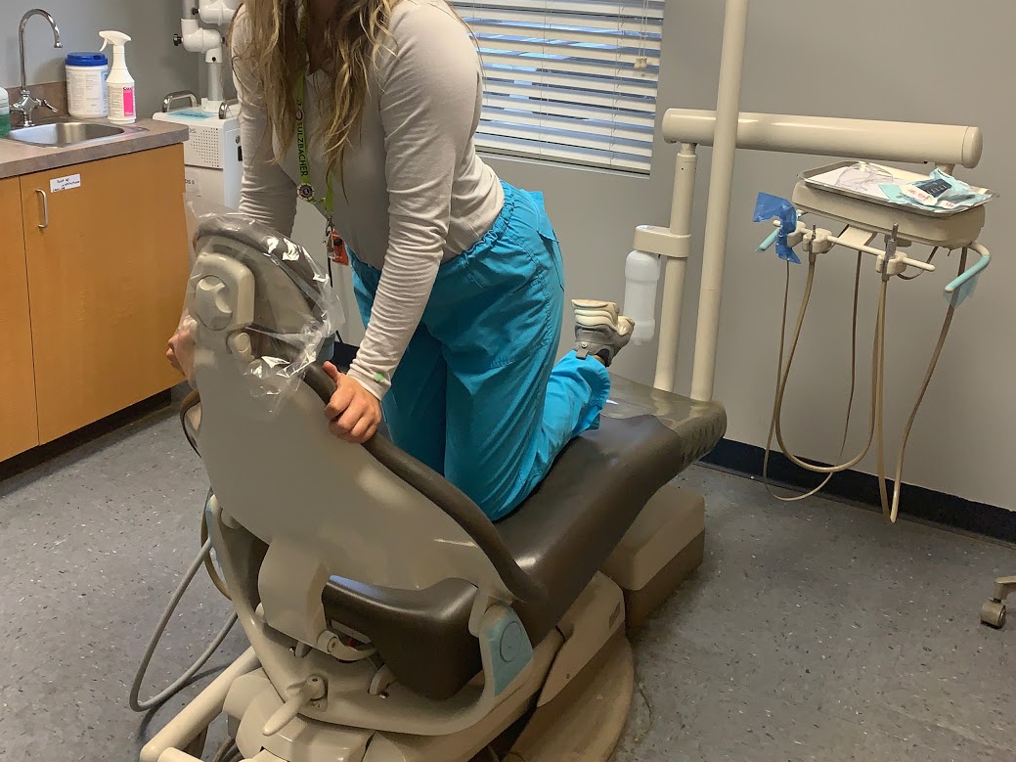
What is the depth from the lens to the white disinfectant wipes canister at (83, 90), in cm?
318.8
